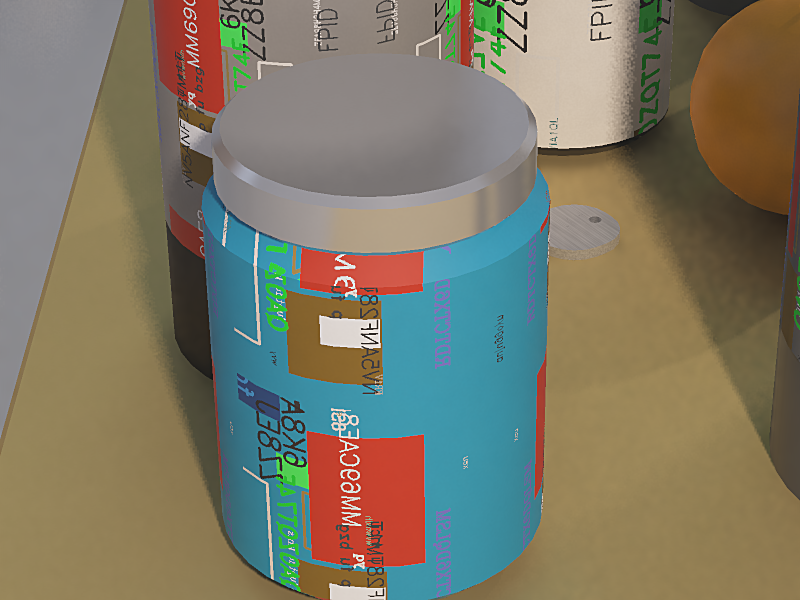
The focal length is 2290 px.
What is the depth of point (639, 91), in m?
0.750
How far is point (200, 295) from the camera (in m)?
0.634
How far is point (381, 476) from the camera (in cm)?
53.3
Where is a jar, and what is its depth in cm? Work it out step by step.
Location: (378, 325)
Edges: (210, 326), (546, 326)
Span in the image = 546 - 210 = 336 px
Physical span ≈ 8.0 cm
Depth = focal length × physical span / span in the image = 2290 × 8.0 / 336 = 54.5 cm
